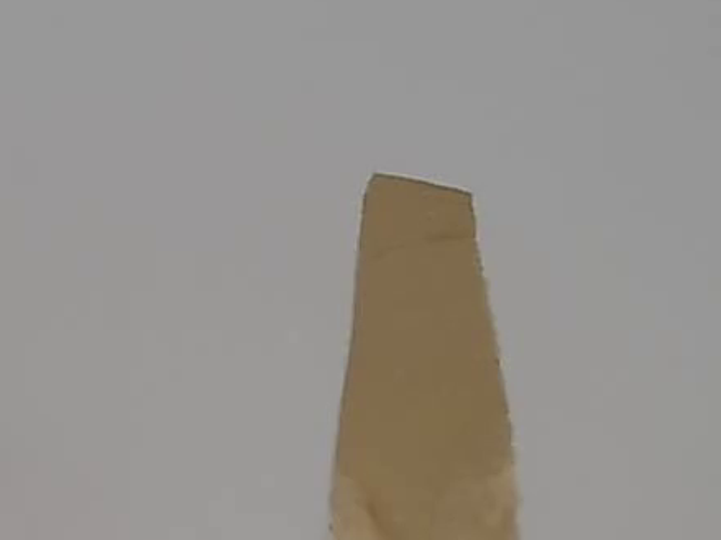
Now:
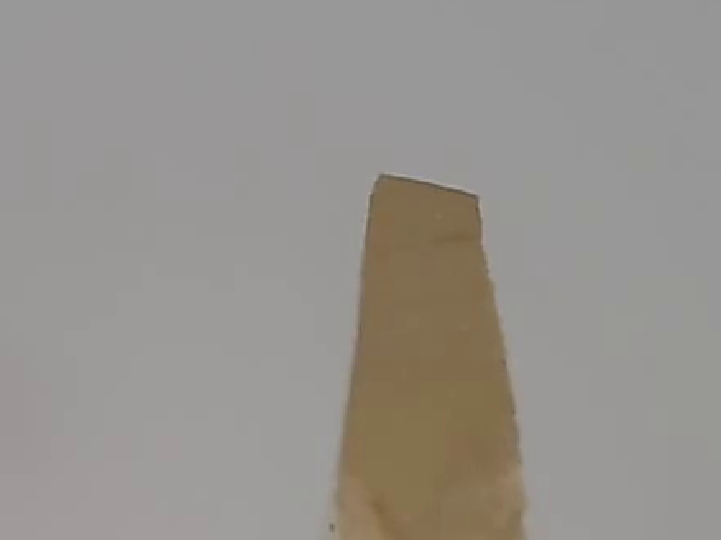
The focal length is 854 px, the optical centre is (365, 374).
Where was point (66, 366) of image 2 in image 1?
[75, 438]
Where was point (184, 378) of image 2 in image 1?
[194, 452]
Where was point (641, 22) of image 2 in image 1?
[648, 90]
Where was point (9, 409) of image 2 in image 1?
[19, 479]
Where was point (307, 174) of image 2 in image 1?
[313, 248]
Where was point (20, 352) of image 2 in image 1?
[28, 422]
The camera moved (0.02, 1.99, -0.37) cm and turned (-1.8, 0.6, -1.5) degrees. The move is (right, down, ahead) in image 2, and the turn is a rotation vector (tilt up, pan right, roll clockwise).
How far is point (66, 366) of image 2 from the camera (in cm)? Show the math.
In image 1: (75, 438)
Lens distortion: too large to triangulate
Estimated depth ≈ 43.3 cm
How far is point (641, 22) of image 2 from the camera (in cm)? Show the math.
In image 1: (648, 90)
Lens distortion: too large to triangulate
Estimated depth ≈ 27.9 cm
